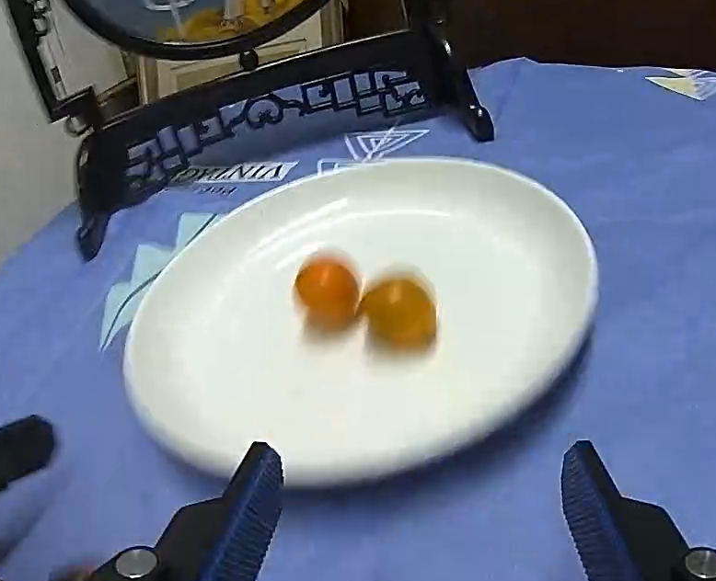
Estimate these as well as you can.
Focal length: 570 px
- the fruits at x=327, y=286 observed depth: 30.4 centimeters.
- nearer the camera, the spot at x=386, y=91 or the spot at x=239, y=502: The spot at x=239, y=502.
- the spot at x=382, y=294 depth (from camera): 28.1 centimeters.
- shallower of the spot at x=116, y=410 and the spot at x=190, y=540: The spot at x=190, y=540.
